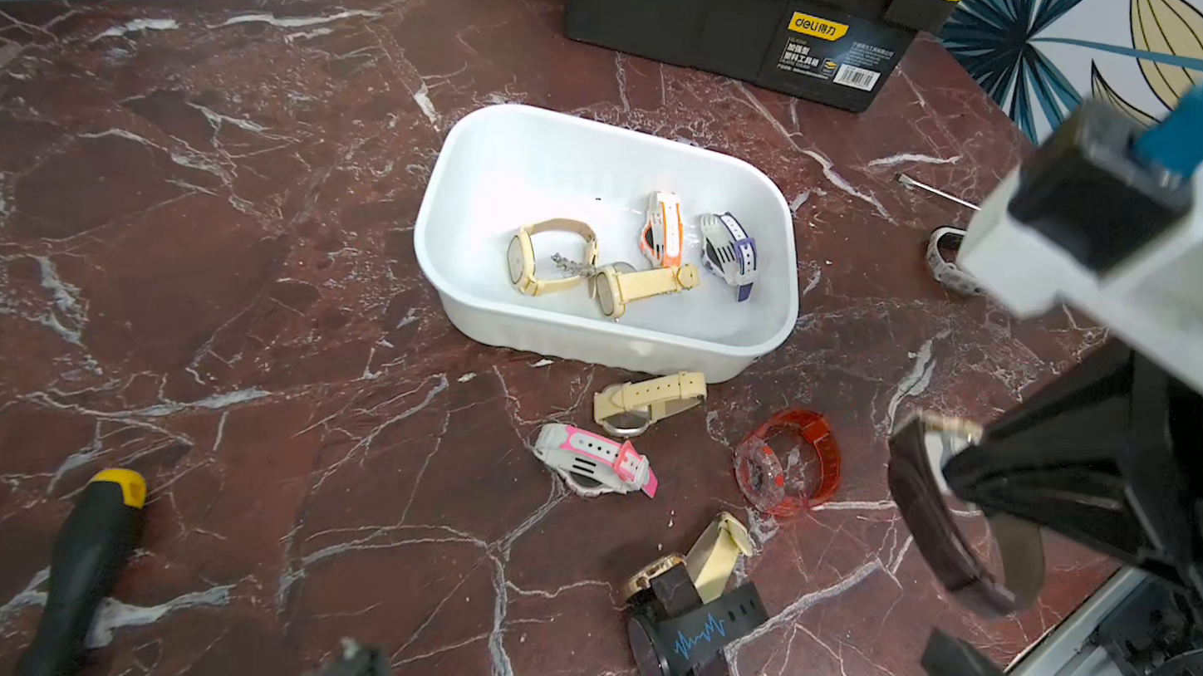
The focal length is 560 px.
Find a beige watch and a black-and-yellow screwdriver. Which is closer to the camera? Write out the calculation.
Beige watch: pixel (632, 404), depth ≈ 34.9 cm
Black-and-yellow screwdriver: pixel (100, 531), depth ≈ 26.3 cm
Compare the depths: 26.3 < 34.9
Closer: black-and-yellow screwdriver
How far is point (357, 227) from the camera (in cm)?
39.7
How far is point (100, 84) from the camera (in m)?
0.403
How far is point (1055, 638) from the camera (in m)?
0.375
